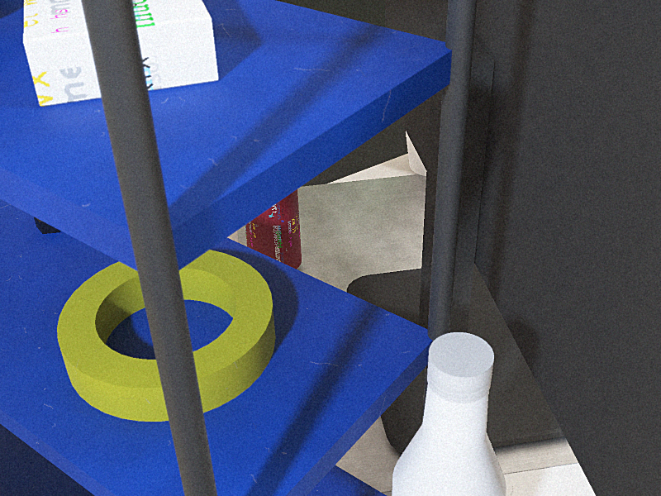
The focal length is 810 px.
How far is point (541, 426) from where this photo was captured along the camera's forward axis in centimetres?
62.2

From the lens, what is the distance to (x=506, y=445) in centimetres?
62.0

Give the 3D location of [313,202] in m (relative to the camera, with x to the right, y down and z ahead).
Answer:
(-0.019, -0.050, 0.904)

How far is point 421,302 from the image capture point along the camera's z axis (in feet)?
2.281

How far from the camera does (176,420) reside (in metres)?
0.276

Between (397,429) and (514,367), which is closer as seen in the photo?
(397,429)

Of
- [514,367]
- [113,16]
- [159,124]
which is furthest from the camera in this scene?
[514,367]

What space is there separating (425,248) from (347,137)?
361 mm

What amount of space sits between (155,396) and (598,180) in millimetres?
242

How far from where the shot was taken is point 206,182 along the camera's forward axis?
26.6cm

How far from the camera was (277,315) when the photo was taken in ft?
1.542

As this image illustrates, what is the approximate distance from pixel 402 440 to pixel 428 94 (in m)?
0.343

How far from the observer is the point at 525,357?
53.1cm

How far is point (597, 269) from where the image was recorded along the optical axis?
411 millimetres

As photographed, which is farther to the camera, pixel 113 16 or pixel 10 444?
pixel 10 444

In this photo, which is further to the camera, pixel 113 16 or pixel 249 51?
pixel 249 51

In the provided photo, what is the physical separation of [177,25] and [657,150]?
0.204 meters

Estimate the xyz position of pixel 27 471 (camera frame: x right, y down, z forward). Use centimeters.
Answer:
(-22.3, 16.4, 59.4)

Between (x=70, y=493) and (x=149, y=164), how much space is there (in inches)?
17.01

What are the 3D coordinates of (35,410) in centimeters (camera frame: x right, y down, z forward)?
(-15.1, 8.3, 41.4)

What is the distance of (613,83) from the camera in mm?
372

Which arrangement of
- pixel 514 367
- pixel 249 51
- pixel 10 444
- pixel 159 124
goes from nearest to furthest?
1. pixel 159 124
2. pixel 249 51
3. pixel 10 444
4. pixel 514 367

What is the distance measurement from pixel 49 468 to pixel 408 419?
0.272 meters
